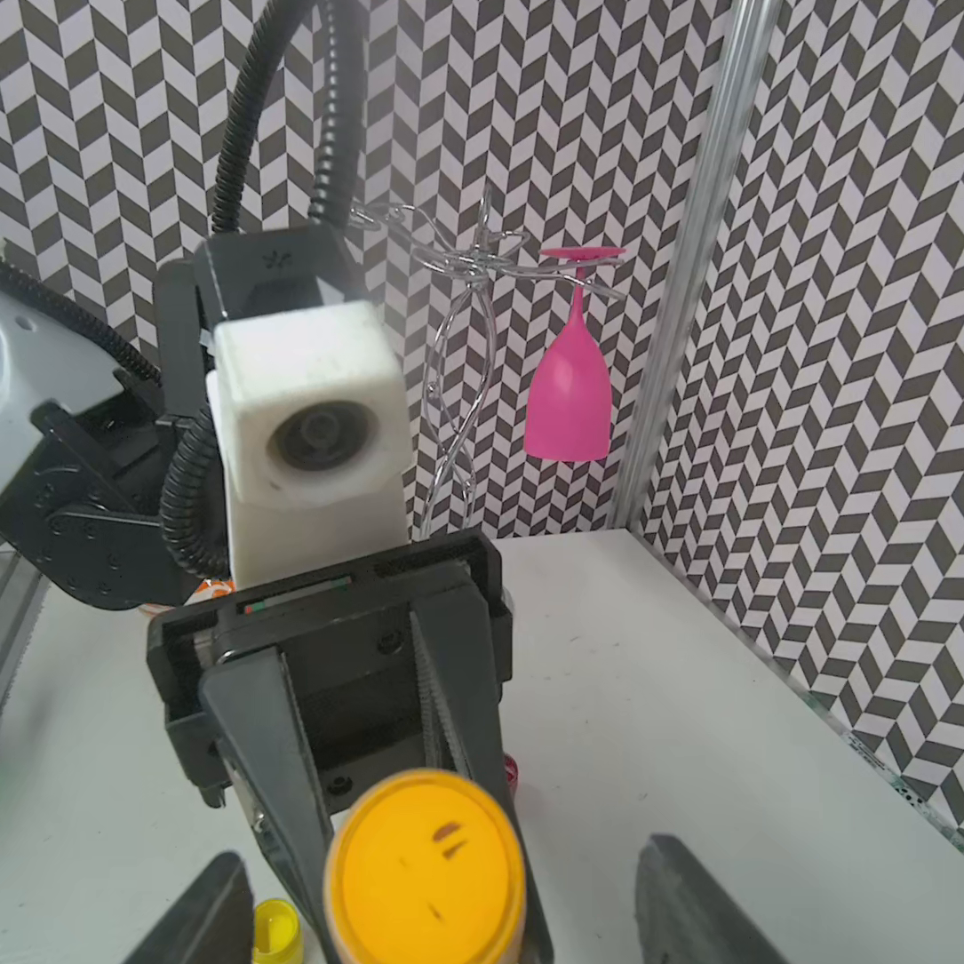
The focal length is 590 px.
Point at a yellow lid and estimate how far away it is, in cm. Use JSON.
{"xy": [426, 864], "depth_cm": 9.7}
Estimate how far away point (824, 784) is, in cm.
51.9
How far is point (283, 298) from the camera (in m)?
0.11
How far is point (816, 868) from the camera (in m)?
0.45
